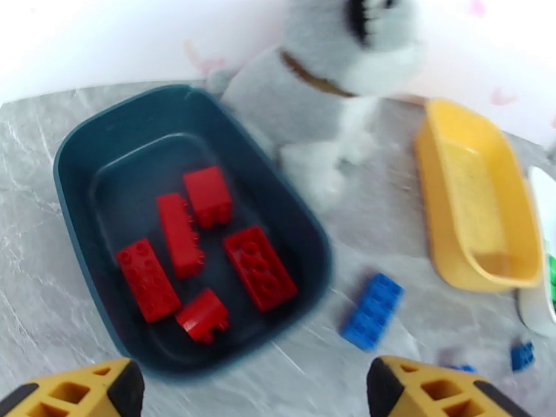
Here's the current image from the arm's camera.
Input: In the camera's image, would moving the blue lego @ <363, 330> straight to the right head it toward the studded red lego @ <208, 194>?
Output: no
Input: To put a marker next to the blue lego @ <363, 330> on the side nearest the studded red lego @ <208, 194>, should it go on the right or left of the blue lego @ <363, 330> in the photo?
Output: left
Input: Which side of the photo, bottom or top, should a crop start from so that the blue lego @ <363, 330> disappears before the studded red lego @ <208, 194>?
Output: bottom
